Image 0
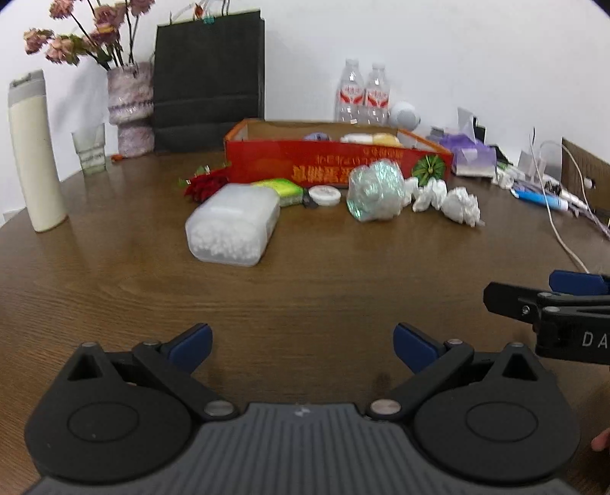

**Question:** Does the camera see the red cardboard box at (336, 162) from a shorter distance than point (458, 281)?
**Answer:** No

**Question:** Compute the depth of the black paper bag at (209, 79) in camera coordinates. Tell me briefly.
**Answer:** Roughly 50.5 cm from the viewpoint.

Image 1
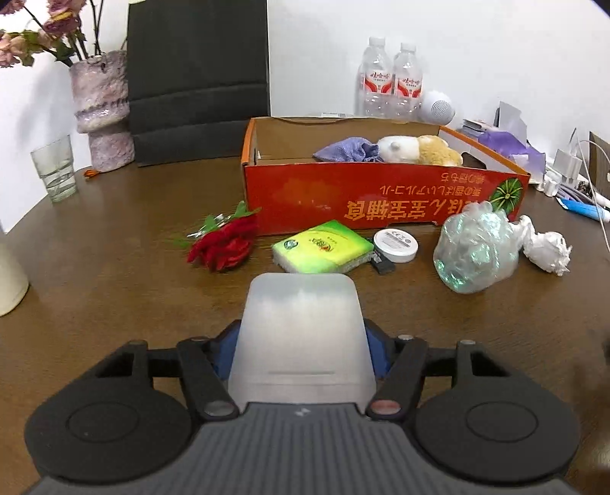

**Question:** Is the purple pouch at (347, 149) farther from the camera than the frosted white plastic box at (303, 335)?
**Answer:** Yes

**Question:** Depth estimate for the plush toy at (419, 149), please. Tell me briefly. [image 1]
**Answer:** The depth is 37.8 cm.

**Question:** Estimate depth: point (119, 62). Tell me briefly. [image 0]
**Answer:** Its depth is about 44.6 cm.

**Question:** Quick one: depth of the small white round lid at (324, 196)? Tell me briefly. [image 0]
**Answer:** Approximately 34.3 cm.

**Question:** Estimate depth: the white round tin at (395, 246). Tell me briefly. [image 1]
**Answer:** 23.5 cm from the camera.

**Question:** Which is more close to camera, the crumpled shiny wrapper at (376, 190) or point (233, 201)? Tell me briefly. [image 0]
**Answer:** Looks like point (233, 201).

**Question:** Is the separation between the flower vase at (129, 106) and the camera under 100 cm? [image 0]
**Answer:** Yes

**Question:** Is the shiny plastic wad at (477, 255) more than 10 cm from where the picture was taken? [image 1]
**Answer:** Yes

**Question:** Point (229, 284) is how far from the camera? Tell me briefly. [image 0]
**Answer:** Roughly 21.3 cm from the viewpoint.

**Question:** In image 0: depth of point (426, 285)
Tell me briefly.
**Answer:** The depth is 21.9 cm.

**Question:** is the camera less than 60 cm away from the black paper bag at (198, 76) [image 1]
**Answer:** Yes

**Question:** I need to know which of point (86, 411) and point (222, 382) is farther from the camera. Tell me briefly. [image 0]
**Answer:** That's point (222, 382).

